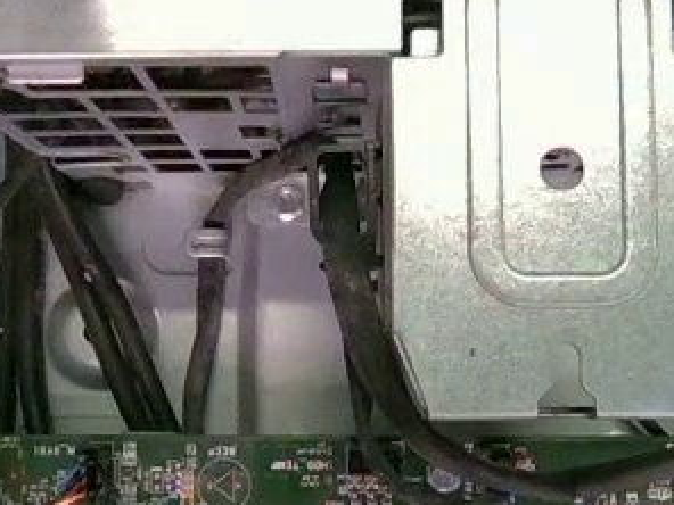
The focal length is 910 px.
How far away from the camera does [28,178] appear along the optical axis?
0.699 ft

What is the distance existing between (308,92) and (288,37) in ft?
0.062

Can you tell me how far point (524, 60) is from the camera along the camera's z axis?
133 mm

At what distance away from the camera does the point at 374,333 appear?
0.139m

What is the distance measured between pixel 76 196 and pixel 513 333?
0.138 meters

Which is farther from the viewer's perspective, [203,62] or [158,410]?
[158,410]

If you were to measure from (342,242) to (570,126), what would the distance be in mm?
38

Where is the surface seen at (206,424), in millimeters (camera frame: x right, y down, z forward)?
(-32, 43, 222)

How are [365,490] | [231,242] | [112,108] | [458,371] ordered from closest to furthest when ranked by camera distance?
[458,371] → [112,108] → [365,490] → [231,242]

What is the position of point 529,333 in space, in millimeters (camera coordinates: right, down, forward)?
(27, 11, 128)

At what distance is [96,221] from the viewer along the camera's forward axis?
0.230 meters

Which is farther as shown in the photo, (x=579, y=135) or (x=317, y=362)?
(x=317, y=362)

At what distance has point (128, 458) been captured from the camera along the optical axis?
0.206 metres

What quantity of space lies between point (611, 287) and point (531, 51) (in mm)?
36

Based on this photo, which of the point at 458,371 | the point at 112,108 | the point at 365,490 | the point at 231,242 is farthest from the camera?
the point at 231,242

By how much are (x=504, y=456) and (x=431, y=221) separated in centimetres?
9.4

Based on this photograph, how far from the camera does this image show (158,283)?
0.228 m

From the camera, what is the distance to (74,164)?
20.8 cm

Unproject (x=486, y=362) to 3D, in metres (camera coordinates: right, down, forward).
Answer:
(0.021, 0.016, 0.127)

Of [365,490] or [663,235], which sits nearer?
[663,235]

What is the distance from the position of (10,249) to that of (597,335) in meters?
0.155

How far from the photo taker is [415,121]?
13.2 cm

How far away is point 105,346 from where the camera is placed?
21.7cm
